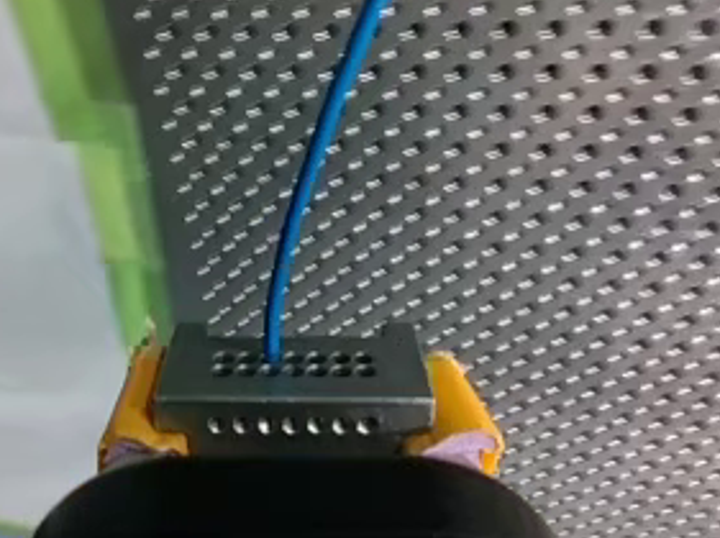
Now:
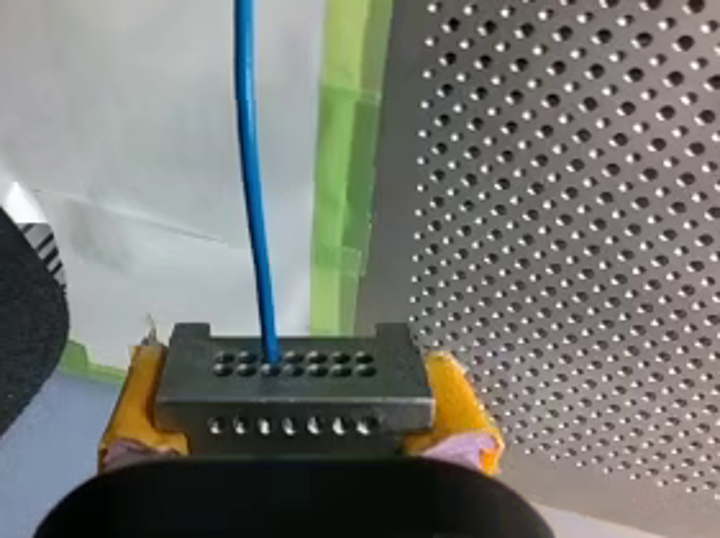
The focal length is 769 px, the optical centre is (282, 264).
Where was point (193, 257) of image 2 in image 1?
[26, 409]
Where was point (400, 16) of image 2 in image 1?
[165, 194]
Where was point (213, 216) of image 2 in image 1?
[36, 371]
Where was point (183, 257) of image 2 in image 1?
[16, 409]
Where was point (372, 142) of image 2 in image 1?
[167, 303]
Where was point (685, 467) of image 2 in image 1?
out of view
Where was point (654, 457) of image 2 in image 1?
out of view
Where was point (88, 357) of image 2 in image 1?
out of view
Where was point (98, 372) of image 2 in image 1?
out of view
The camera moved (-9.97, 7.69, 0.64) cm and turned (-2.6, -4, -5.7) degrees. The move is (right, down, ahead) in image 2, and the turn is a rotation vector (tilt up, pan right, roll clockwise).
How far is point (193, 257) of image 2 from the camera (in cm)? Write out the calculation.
Same point in image 1: (26, 409)
Lens distortion: small
Corrected for the turn = (26, 409) rotated by (2.6, 4, 5.7) degrees = (75, 348)
Disparity in x = 75 - 193 = -118 px
Pixels from centre = 75 - 282 = -207 px
Depth = (focal length × move right - pixels from centre × move ahead) / disparity = (769 × (-9.97) - (-207) × 0.64) / (-118) = (-7666.93 - (-132.48)) / (-118) = -7534.45 / (-118) = 63.9 cm
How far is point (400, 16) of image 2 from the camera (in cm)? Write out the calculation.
Same point in image 1: (165, 194)
Lens distortion: small
Corrected for the turn = (165, 194) rotated by (2.6, 4, 5.7) degrees = (228, 151)
Disparity in x = 228 - 400 = -172 px
Pixels from centre = 228 - 282 = -54 px
Depth = (focal length × move right - pixels from centre × move ahead) / disparity = (769 × (-9.97) - (-54) × 0.64) / (-172) = (-7666.93 - (-34.56)) / (-172) = -7632.37 / (-172) = 44.4 cm
